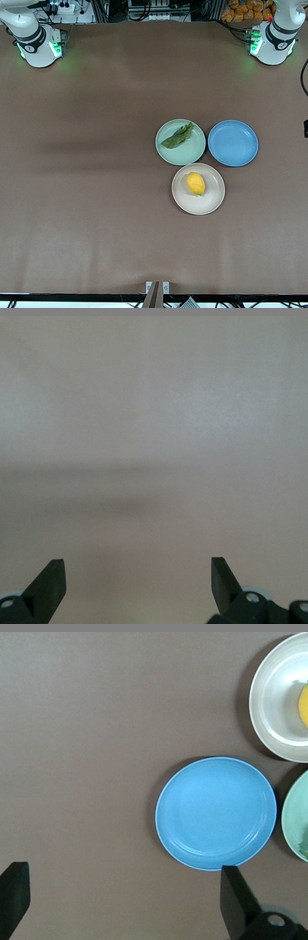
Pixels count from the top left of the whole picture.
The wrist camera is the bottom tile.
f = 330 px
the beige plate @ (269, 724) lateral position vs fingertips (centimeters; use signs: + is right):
20.3
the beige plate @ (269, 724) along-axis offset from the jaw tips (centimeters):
35.3
